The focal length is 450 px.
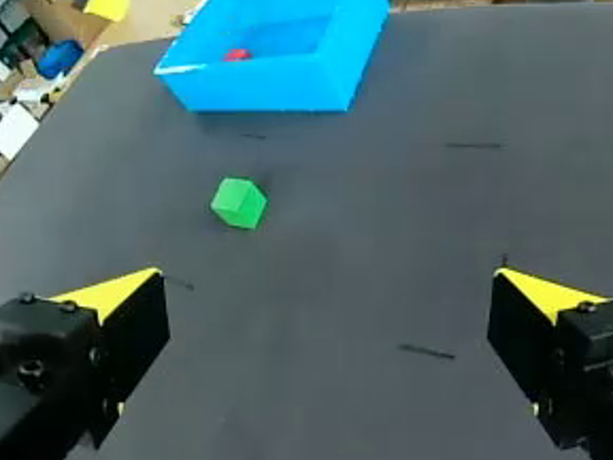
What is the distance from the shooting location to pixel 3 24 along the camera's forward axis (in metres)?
3.021

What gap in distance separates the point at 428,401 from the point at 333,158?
21.8 cm

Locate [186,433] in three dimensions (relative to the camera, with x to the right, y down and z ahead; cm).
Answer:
(-9.2, 15.9, 31.1)

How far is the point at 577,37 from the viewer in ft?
1.053

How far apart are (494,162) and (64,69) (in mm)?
3304

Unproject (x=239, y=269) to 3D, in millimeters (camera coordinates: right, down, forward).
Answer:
(-55, 33, 367)

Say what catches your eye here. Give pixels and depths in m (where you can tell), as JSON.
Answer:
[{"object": "red cube", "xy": [235, 56]}, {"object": "blue plastic box", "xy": [324, 69], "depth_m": 0.358}, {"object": "green cube", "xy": [239, 201], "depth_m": 0.364}]

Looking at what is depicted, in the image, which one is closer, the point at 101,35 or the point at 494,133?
the point at 494,133

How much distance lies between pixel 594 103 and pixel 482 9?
174 mm

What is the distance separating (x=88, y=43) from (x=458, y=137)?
3381mm

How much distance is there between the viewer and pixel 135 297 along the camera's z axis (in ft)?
0.315

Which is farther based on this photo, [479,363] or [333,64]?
[333,64]

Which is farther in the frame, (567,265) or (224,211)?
(224,211)

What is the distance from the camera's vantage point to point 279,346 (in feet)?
1.041

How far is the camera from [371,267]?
0.316 m

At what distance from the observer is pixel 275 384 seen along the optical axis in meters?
0.303

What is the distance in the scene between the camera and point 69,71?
9.275 feet

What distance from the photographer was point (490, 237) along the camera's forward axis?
0.932ft
